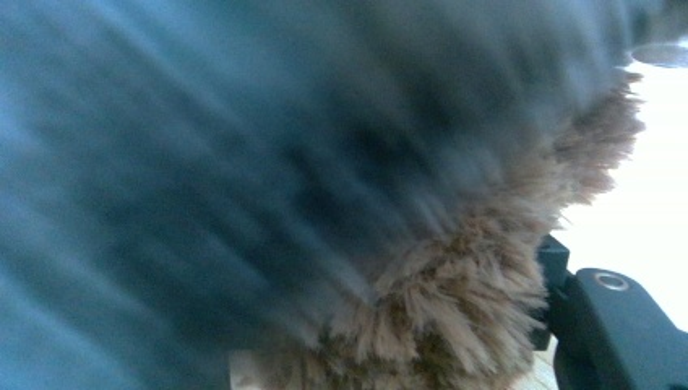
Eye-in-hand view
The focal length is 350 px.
What is the distance between pixel <500, 231> and pixel <474, 132>, measured point to point? [centimetres] 2.0 cm
Pixel <435, 121> — depth? [centimetres] 6.8 cm
From this vantage point, how far off is pixel <443, 177>? [centimetres] 7.0 cm
please estimate depth for pixel <338, 119>
[centimetres] 6.8 cm
What's the camera's distance to pixel <474, 132>? [centimetres] 7.0 cm
What depth would a depth sensor at the camera report for pixel <500, 231>? [centimetres] 6.9 cm
How far would I have to move to get from pixel <338, 119> to pixel <341, 342> in a straight line? [centimetres] 4.5 cm
